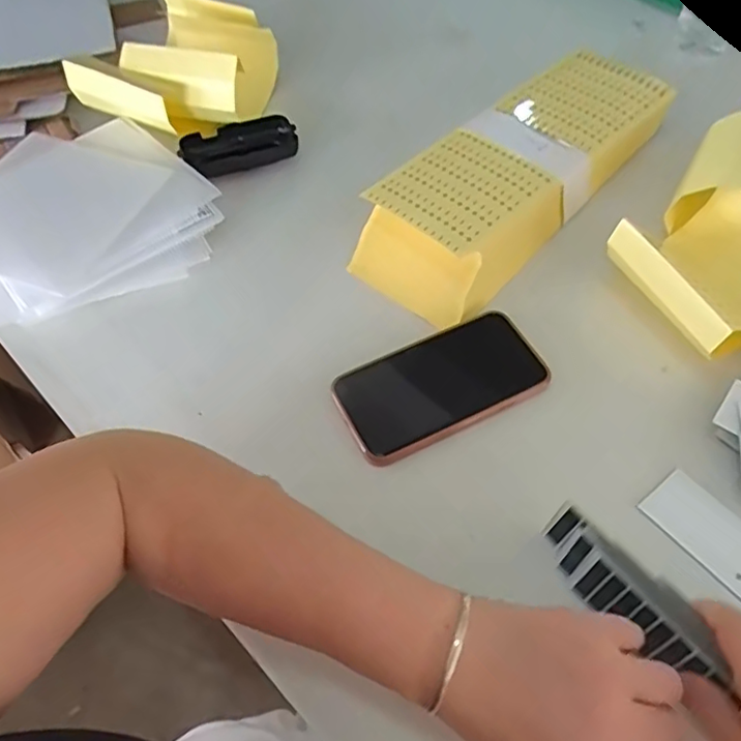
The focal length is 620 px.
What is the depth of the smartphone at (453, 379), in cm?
46.3
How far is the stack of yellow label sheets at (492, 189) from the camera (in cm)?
56.4
